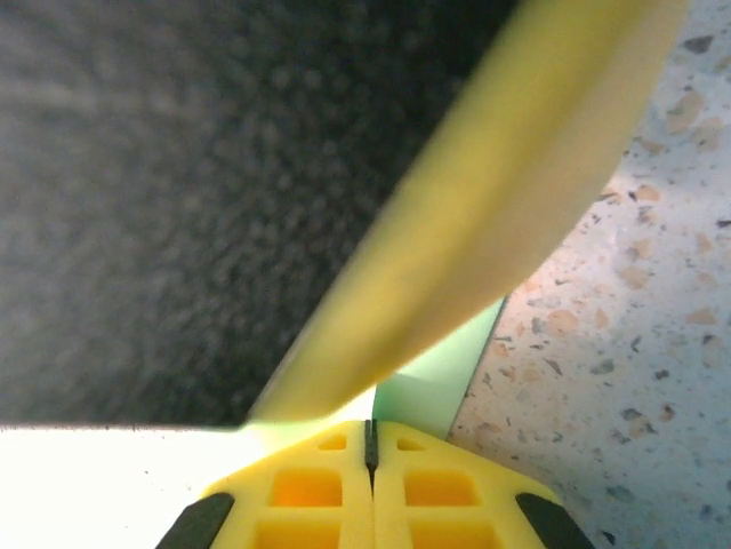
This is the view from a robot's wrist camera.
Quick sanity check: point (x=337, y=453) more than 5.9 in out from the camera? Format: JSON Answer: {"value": false}
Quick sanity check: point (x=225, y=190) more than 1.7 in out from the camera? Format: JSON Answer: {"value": false}
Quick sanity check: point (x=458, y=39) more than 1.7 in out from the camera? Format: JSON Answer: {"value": false}
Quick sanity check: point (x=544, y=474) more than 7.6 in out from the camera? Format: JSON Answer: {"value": false}
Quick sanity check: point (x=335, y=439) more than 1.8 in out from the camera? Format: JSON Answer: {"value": true}
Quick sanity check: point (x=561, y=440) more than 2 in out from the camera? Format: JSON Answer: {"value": true}
